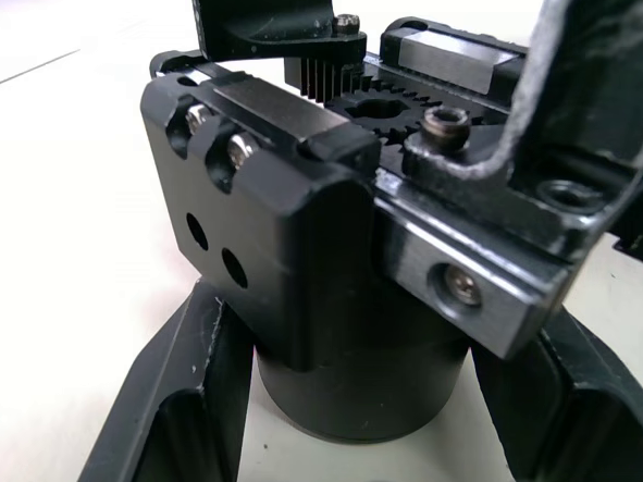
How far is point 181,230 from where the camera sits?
0.211 feet

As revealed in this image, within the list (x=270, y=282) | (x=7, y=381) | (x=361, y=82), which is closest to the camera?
(x=270, y=282)

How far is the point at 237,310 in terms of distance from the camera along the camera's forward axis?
0.062 m

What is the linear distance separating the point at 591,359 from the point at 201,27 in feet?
0.248

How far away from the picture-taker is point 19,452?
3.49 inches

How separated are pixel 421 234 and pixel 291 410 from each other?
0.051 meters

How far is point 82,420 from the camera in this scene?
9.3cm

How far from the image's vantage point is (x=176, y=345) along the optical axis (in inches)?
2.50

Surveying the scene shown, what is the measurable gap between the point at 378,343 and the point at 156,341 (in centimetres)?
3.3

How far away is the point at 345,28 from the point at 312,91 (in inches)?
0.52

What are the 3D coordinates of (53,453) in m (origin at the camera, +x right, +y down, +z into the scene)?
(-0.053, 0.042, 0.088)

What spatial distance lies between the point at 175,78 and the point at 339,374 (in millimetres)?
52

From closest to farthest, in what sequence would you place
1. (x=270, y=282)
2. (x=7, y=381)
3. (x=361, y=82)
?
1. (x=270, y=282)
2. (x=361, y=82)
3. (x=7, y=381)

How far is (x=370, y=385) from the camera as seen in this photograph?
0.074 m

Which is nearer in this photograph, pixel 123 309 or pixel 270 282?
pixel 270 282

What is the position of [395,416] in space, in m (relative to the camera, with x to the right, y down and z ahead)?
(0.014, 0.032, 0.080)

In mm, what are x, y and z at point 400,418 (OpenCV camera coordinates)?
(15, 33, 81)

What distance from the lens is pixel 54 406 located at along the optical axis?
95 millimetres

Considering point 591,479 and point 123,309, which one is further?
point 123,309

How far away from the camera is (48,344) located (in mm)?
106

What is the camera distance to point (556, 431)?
61 millimetres

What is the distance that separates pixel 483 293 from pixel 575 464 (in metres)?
0.034
